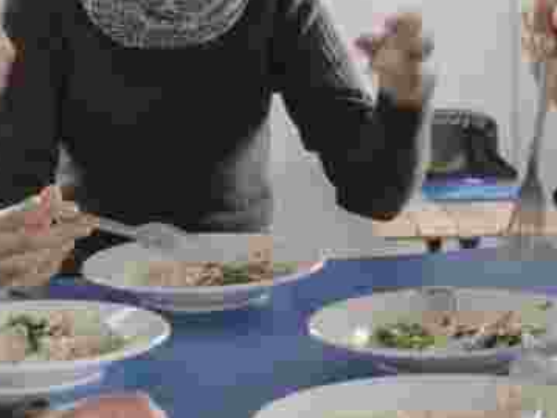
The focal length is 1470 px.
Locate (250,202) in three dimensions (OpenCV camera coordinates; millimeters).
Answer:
(-54, -12, 2841)

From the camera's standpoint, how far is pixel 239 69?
2.84 m

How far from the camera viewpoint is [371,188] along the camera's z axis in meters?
2.73

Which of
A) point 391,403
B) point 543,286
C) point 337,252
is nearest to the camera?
point 391,403

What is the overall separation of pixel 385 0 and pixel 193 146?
200cm

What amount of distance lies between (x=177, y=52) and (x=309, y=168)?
179cm

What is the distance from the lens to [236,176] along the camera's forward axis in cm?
280

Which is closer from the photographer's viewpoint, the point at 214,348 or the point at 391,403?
the point at 391,403

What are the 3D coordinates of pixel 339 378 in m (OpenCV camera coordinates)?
(0.07, 0.18, 1.58)

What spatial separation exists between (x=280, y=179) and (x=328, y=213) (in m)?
0.18

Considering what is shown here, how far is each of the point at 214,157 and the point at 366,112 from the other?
1.00 feet

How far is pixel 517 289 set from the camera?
6.44 feet

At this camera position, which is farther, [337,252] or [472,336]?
[337,252]

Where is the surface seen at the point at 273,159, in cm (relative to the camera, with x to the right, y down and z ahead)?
(-1, -15, 451)

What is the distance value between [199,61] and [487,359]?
1.41 m

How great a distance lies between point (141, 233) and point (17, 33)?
2.53ft

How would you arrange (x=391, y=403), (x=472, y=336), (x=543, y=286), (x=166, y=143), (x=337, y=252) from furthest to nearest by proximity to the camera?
(x=337, y=252) → (x=166, y=143) → (x=543, y=286) → (x=472, y=336) → (x=391, y=403)

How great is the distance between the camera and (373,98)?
3.19 metres

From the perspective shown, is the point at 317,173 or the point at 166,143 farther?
the point at 317,173

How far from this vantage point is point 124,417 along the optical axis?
1228 millimetres

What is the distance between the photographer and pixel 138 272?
80.1 inches

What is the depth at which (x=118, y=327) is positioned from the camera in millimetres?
1742

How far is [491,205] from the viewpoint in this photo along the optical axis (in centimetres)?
416
